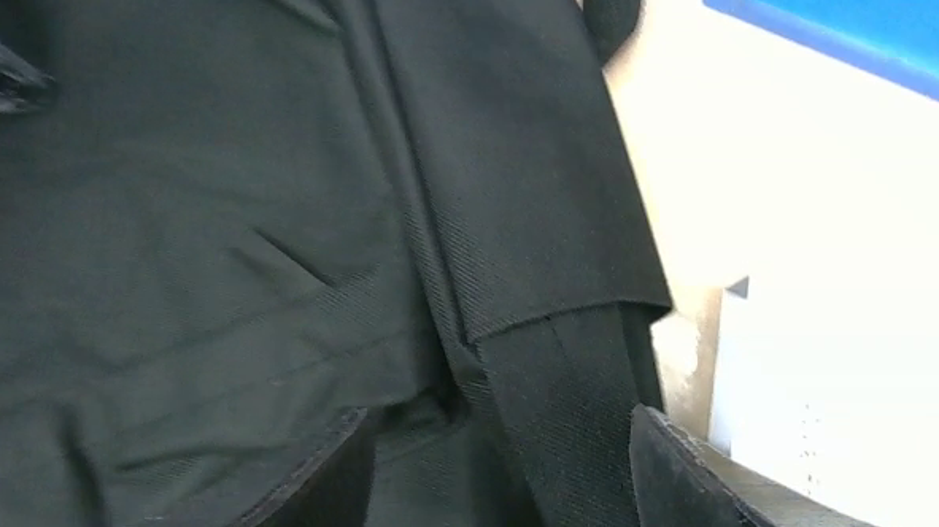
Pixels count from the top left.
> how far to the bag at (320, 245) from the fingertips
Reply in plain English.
Distance from the claw tips to the bag at (320, 245) is estimated at 3.7 inches.
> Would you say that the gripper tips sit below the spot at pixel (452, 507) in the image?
No.
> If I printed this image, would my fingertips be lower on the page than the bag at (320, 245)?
Yes.
